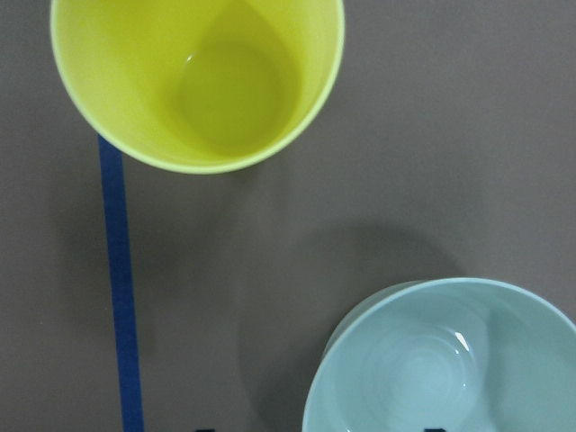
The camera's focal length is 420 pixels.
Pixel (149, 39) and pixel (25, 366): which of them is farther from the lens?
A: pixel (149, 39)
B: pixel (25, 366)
B
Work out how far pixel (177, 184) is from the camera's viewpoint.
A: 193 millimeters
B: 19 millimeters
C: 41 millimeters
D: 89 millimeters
A
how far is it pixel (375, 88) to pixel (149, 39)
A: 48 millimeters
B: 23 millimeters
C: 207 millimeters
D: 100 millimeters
D
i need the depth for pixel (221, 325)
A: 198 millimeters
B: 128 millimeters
A
